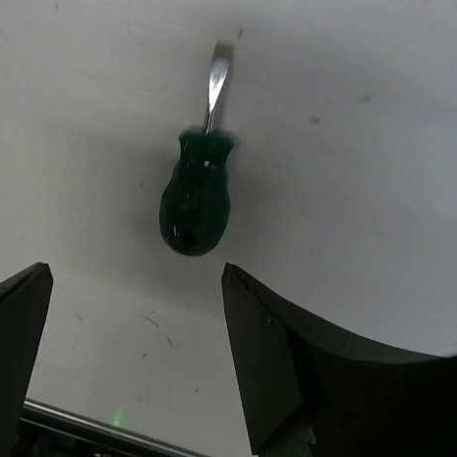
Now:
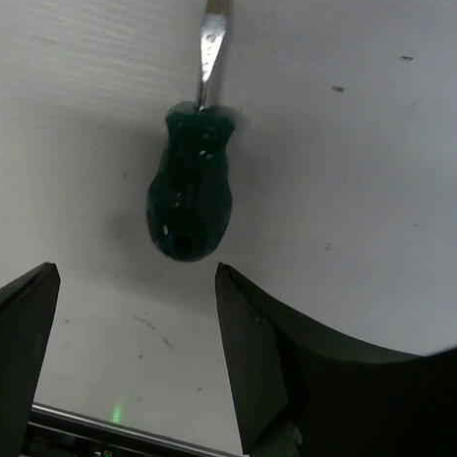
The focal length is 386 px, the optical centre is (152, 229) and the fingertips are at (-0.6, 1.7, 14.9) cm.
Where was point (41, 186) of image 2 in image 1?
[69, 192]
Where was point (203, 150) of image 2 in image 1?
[208, 161]
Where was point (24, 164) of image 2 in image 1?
[56, 173]
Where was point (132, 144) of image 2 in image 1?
[149, 159]
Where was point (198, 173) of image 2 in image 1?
[203, 180]
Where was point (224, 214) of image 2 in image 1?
[223, 217]
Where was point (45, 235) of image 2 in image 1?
[67, 236]
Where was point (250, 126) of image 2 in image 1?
[245, 146]
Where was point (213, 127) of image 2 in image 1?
[216, 144]
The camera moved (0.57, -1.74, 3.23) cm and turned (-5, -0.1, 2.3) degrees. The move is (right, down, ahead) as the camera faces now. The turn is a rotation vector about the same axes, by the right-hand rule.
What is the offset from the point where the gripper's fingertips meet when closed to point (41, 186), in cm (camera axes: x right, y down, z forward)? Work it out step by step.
In image 1: (69, 192)
Lens distortion: small
With the camera's turn undone = (69, 192) rotated by (5, 0.1, -2.3) degrees = (67, 161)
Parallax in x = 67 - 41 = 26 px
Pixels from centre = 67 - 152 = -85 px
Depth = (focal length × move right - pixels from centre × move ahead) / parallax = (386 × 0.57 - (-85) × 3.23) / 26 = (220.02 - (-274.55)) / 26 = 494.57 / 26 = 19.0 cm
Right of the camera = (x - centre x) × depth / focal length = (41 - 152) × 19.0 / 386 = -5.5 cm
Down from the camera = (y - centre y) × depth / focal length = (186 - 229) × 19.0 / 386 = -2.1 cm
From the fingertips = (right, down, depth) - fingertips = (-5.5, -2.1, 19.0) - (-0.6, 1.7, 14.9) = (-4.9, -3.8, 4.1) cm
Would closing now pinch that exact spot? no
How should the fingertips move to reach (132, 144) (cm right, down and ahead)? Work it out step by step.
In image 1: (149, 159)
Lens distortion: small
With the camera's turn undone = (149, 159) rotated by (5, 0.1, -2.3) degrees = (146, 124)
Parallax in y = 124 - 144 = -20 px
Pixels from centre = 124 - 229 = -105 px
Depth = (focal length × move down - pixels from centre × move ahead) / parallax = (386 × (-1.74) - (-105) × 3.23) / (-20) = (-671.64 - (-339.15)) / (-20) = -332.49 / (-20) = 16.6 cm
Right of the camera = (x - centre x) × depth / focal length = (132 - 152) × 16.6 / 386 = -0.9 cm
Down from the camera = (y - centre y) × depth / focal length = (144 - 229) × 16.6 / 386 = -3.7 cm
From the fingertips = (right, down, depth) - fingertips = (-0.9, -3.7, 16.6) - (-0.6, 1.7, 14.9) = (-0.3, -5.4, 1.7) cm
Would closing now pinch that exact spot? no
